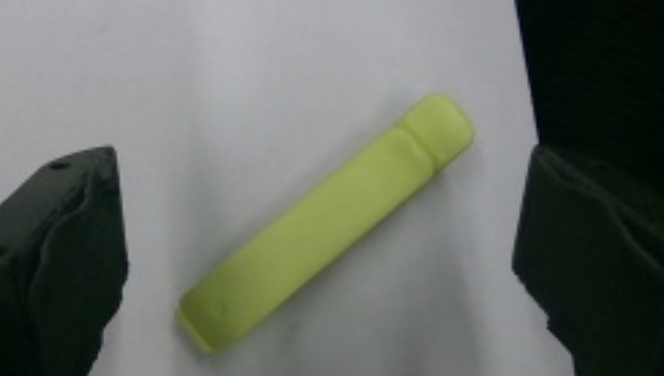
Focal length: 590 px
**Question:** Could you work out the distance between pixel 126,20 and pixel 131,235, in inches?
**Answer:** 1.9 in.

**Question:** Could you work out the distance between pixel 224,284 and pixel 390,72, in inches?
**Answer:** 2.3 in.

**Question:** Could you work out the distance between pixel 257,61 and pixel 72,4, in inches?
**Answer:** 1.7 in.

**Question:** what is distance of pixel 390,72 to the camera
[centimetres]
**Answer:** 13.3 cm.

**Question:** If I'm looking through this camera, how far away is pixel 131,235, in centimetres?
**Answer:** 12.0 cm.

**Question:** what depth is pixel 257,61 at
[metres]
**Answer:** 0.130 m.

